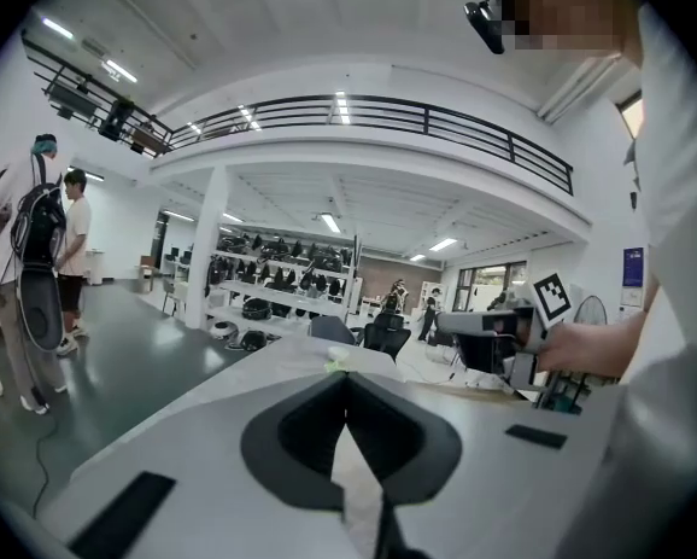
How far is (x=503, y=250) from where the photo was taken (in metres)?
3.599

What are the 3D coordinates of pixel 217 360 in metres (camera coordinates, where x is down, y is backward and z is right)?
(0.867, -1.587, -1.399)

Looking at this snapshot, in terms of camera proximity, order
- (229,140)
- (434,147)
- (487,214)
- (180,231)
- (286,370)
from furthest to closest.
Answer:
(180,231)
(487,214)
(229,140)
(434,147)
(286,370)

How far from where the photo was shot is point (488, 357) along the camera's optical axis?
207 mm

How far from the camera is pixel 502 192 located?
1.619 m

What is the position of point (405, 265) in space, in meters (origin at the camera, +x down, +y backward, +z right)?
(-0.454, -5.517, 1.781)

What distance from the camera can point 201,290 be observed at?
2007mm

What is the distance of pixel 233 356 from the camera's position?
1.753 metres

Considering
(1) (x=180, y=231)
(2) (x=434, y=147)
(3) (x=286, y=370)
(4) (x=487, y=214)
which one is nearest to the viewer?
(3) (x=286, y=370)

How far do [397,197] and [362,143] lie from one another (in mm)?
1288

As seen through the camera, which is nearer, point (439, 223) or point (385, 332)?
point (385, 332)

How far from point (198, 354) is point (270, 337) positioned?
0.935 metres

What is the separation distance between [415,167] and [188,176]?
356.3 cm

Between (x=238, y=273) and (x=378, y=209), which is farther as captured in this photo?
(x=378, y=209)

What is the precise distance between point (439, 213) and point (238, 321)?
12.052 ft

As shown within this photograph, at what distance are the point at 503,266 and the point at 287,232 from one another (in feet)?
16.127

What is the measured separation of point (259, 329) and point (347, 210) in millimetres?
2894

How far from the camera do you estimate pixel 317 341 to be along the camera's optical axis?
103.3cm

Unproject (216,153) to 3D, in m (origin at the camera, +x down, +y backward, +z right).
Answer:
(-1.840, -1.967, -1.896)

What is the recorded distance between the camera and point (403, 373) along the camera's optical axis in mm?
2745

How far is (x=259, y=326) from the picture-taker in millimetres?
2052

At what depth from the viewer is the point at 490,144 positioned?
178.2 cm
